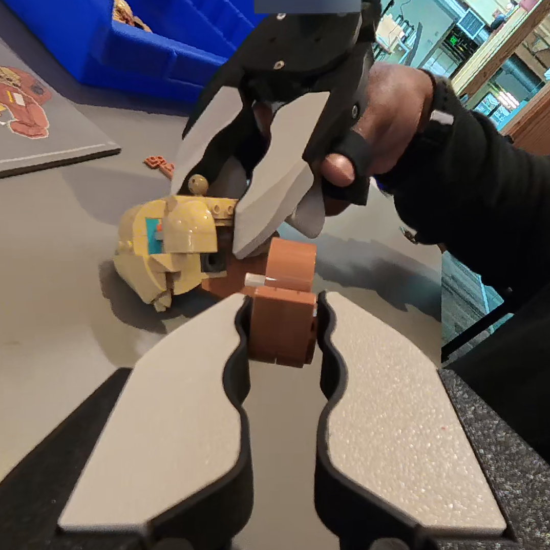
the surface at 455,381 depth: 8.7 cm
more distant: the surface at 232,26 or the surface at 163,489: The surface at 232,26
the surface at 37,63 distance from lens: 31.4 cm
the surface at 104,519 depth (from camera): 5.9 cm
depth to the surface at 78,387: 15.9 cm
measured depth of the surface at 489,302: 337.6 cm
